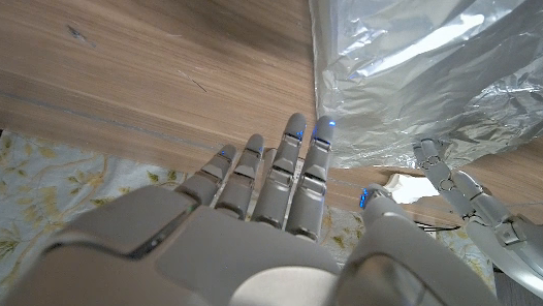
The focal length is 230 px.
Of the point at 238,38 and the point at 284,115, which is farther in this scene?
the point at 284,115

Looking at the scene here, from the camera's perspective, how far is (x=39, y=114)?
44.6 cm

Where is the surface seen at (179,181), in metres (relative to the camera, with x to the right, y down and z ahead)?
(-0.264, 0.077, 0.668)

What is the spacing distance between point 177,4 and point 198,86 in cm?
9.7

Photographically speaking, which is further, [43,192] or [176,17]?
[43,192]

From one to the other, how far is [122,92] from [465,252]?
1.09 meters

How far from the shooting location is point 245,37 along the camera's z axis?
0.660 ft

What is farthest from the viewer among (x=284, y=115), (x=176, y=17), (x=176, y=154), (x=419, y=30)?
(x=176, y=154)

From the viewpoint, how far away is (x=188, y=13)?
0.19 metres

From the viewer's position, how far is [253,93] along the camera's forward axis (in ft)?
0.89

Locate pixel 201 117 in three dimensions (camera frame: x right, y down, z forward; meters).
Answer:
(-0.101, -0.047, 0.344)

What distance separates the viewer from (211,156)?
500 millimetres

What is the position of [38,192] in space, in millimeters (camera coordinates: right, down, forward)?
(-569, 92, 585)

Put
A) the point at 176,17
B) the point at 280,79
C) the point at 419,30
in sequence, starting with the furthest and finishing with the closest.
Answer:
the point at 280,79 > the point at 176,17 > the point at 419,30

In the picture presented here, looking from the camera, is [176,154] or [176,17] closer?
[176,17]

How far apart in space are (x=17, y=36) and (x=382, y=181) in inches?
21.88

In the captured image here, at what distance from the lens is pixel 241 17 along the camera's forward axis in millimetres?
184

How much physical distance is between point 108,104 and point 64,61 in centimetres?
8.6

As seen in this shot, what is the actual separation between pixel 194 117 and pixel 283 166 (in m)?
0.26

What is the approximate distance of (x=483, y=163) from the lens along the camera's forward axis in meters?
0.32

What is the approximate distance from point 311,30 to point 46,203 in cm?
73.5

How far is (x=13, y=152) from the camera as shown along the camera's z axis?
0.59 m

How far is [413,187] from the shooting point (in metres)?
0.43
